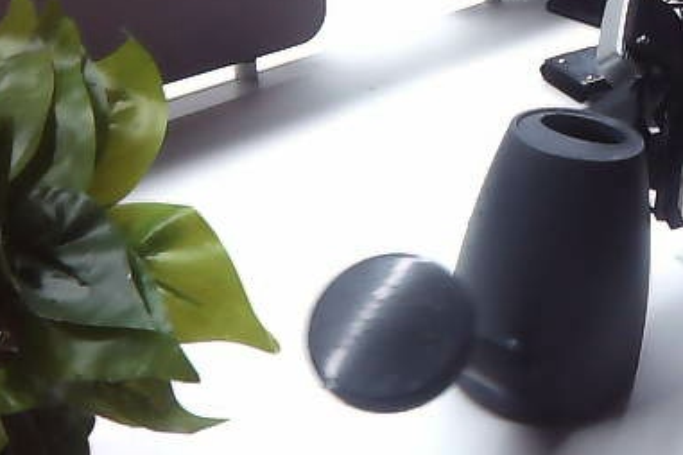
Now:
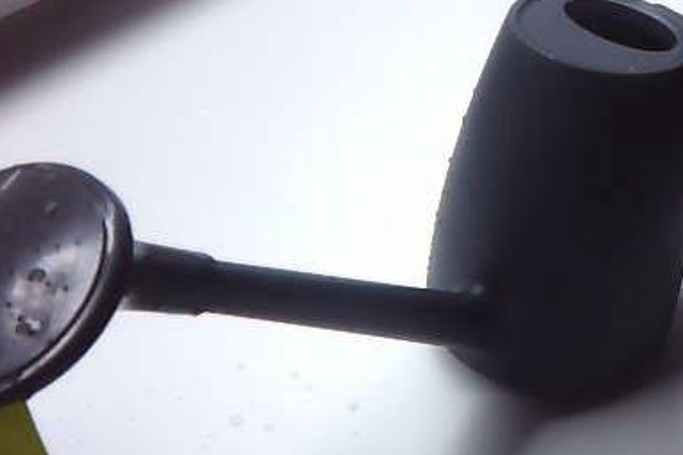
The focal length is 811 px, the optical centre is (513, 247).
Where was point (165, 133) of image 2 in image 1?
[233, 231]
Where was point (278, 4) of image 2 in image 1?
[330, 145]
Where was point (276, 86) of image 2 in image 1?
[326, 203]
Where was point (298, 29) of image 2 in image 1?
[345, 164]
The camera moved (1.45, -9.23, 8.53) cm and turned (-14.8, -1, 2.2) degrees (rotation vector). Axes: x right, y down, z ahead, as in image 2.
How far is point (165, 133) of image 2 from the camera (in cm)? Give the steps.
Same point in image 1: (233, 231)
Lens distortion: small
With the camera's turn undone = (233, 231) rotated by (14.8, 1, -2.2) degrees = (234, 27)
Parallax in y = 27 - 133 = -106 px
Pixels from centre = 27 - 247 = -220 px
Depth = (focal length * move down - pixels from centre * move ahead) / parallax = (811 * (-9.23) - (-220) * 8.53) / (-106) = (-7485.53 - (-1876.6)) / (-106) = -5608.93 / (-106) = 52.9 cm
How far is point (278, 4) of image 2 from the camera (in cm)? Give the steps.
Same point in image 1: (330, 145)
Lens distortion: small
With the camera's turn undone = (330, 145) rotated by (14.8, 1, -2.2) degrees = (325, -72)
Parallax in y = -72 - 4 = -76 px
Pixels from centre = -72 - 247 = -319 px
Depth = (focal length * move down - pixels from centre * move ahead) / parallax = (811 * (-9.23) - (-319) * 8.53) / (-76) = (-7485.53 - (-2721.07)) / (-76) = -4764.46 / (-76) = 62.7 cm
